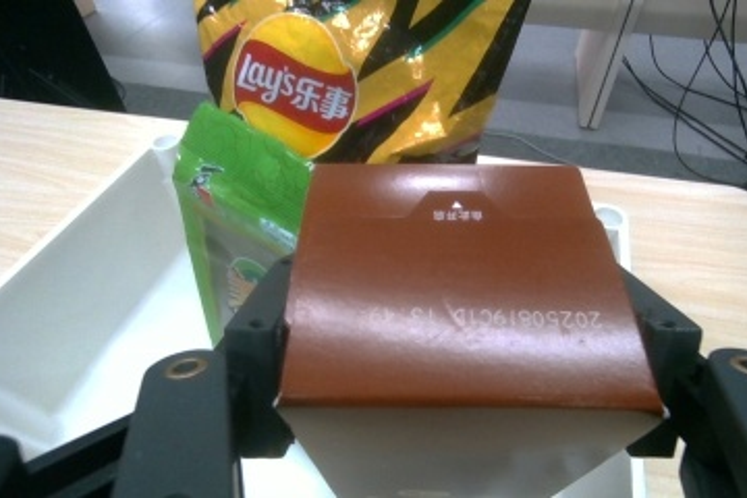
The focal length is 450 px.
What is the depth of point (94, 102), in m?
1.268
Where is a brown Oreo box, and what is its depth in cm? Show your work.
Position in the image: (469, 389)
Edge pixels: (289, 329), (638, 329)
Span in pixels = 638 - 289 = 349 px
Actual span ≈ 5.3 cm
Distance = focal length · actual span / span in pixels = 450 · 5.3 / 349 = 6.8 cm
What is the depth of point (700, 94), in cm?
171.8
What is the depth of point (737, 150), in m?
1.477
